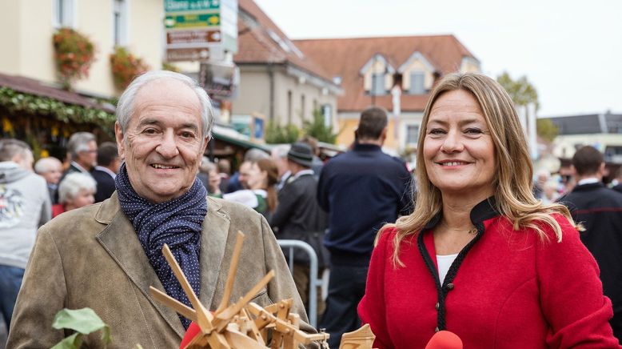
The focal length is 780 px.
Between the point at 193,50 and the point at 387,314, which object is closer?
the point at 387,314

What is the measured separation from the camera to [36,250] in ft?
8.41

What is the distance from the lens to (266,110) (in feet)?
120

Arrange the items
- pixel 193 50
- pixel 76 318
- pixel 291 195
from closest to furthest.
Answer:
pixel 76 318 → pixel 291 195 → pixel 193 50

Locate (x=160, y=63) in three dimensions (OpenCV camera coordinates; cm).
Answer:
(-412, -302, 2136)

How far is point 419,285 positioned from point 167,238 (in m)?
0.88

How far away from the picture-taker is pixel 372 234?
21.3 ft

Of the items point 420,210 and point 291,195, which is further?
point 291,195

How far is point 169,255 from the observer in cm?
169

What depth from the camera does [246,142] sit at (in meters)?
21.1

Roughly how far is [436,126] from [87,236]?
1261mm

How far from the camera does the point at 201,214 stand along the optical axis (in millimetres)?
2750

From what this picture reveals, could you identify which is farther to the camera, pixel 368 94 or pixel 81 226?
pixel 368 94

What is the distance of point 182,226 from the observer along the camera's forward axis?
2650 millimetres

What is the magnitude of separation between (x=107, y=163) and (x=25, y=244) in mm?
1582

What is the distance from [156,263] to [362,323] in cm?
82

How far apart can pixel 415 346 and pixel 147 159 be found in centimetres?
111

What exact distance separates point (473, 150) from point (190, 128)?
0.96 m

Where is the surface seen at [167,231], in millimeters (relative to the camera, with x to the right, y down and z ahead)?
(-480, 191, 2617)

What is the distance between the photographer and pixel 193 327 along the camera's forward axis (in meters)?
1.71

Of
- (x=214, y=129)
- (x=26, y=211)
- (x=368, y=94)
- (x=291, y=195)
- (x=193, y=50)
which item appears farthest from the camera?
(x=368, y=94)

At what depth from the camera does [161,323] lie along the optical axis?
8.28 feet

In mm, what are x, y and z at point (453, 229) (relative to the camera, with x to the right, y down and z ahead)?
(509, 195, 2791)
